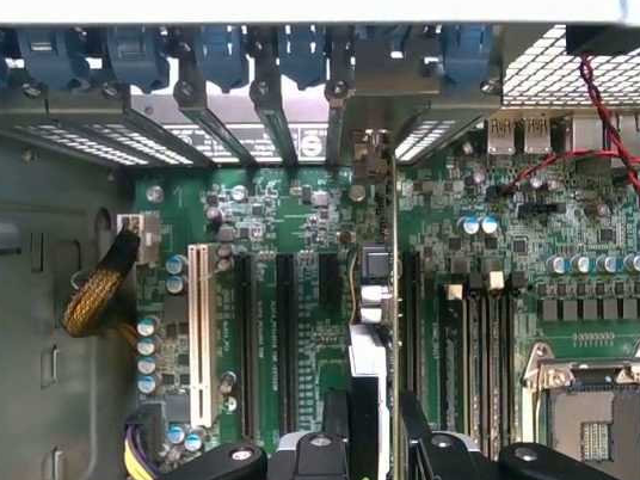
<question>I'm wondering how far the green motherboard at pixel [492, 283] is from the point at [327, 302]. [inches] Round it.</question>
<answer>approximately 3 in</answer>
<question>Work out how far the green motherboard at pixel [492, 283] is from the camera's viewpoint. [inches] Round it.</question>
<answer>approximately 9 in</answer>
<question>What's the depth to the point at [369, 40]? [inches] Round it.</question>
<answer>approximately 5 in</answer>
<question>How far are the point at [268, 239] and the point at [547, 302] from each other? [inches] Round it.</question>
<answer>approximately 6 in</answer>
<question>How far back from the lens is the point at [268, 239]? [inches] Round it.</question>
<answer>approximately 9 in</answer>
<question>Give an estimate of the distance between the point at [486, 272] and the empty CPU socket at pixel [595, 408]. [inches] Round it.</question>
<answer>approximately 4 in</answer>
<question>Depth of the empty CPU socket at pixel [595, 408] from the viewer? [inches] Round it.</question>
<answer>approximately 9 in</answer>
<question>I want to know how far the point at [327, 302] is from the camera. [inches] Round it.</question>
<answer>approximately 9 in</answer>
